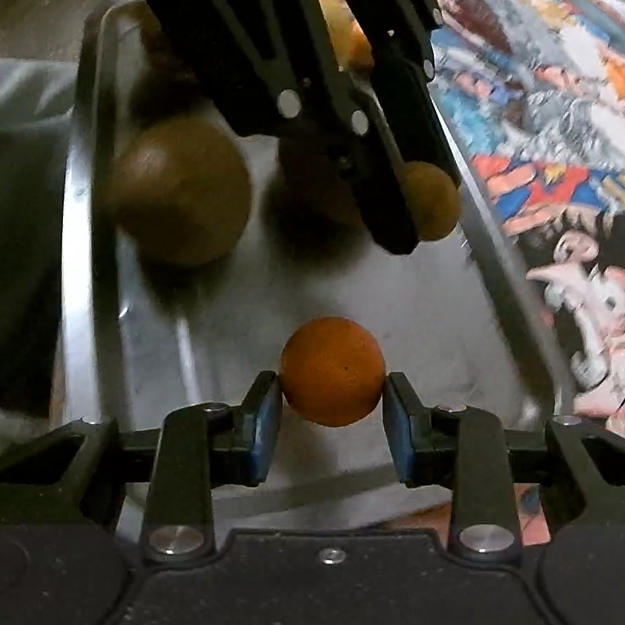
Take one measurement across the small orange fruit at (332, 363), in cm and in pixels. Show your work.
True span ≈ 3.1 cm
Endpoints: (332, 317), (332, 426)
Apparent span = 426 - 317 = 109 px
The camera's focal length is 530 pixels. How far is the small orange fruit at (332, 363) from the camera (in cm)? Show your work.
Distance from the camera = focal length × true span / apparent span = 530 × 3.1 / 109 = 15.1 cm
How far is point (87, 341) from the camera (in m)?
0.168
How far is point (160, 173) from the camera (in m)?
0.181
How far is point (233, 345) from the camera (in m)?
0.202
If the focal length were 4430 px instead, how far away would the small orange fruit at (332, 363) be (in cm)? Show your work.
Distance from the camera = focal length × true span / apparent span = 4430 × 3.1 / 109 = 126.0 cm
